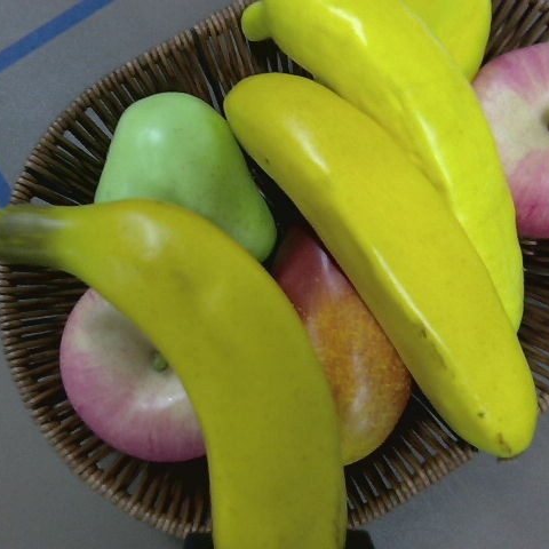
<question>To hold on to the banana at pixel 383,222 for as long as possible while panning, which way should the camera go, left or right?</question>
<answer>right</answer>
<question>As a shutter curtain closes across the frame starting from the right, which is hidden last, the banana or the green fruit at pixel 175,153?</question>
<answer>the green fruit</answer>
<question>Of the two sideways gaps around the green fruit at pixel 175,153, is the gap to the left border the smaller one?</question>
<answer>yes</answer>
